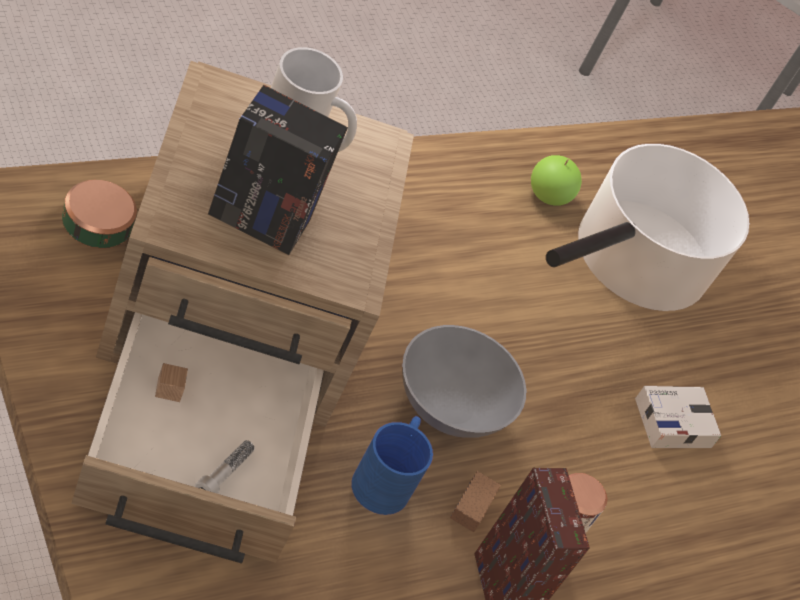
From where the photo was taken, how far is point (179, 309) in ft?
5.51

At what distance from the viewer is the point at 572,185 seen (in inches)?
84.80

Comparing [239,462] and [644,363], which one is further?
[644,363]

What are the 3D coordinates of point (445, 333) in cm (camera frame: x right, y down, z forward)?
(5.5, 4.0, 192.5)

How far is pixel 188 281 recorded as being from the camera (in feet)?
5.47

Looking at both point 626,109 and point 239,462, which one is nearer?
point 239,462

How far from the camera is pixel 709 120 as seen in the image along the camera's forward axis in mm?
2421

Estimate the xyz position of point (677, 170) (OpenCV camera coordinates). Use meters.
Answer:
(0.381, -0.178, 2.196)

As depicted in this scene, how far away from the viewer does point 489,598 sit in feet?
5.75

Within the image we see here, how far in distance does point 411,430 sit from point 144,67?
160.5cm

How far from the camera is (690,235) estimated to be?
223.9 cm

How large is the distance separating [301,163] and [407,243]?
477 millimetres

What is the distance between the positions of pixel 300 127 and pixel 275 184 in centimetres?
6.7

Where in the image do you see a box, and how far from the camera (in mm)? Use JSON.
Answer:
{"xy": [276, 169], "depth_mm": 1622}

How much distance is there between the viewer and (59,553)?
163.8cm

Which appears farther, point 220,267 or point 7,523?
point 7,523

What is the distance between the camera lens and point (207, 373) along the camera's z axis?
181.2 centimetres

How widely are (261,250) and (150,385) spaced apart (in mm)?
215
